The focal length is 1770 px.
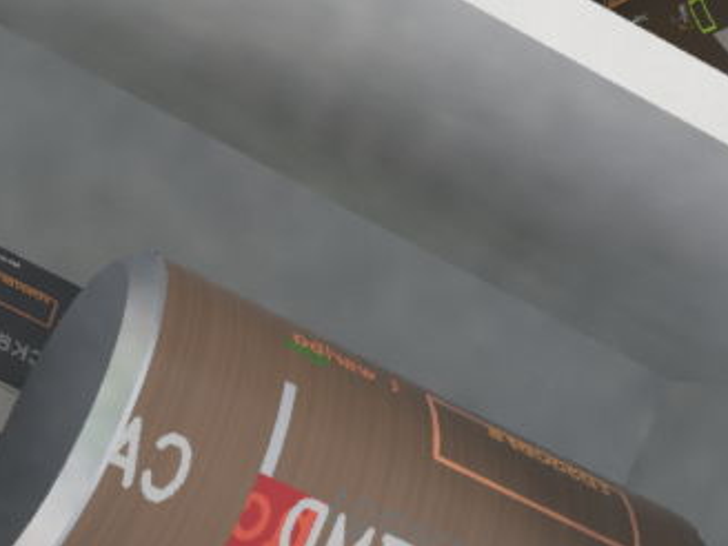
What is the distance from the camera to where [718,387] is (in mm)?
475

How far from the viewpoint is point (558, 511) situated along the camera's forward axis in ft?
1.009

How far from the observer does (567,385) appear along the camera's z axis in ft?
1.636

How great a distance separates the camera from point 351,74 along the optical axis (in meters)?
0.343

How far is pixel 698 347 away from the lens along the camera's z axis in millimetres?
442

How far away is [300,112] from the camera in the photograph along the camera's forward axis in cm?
39.6
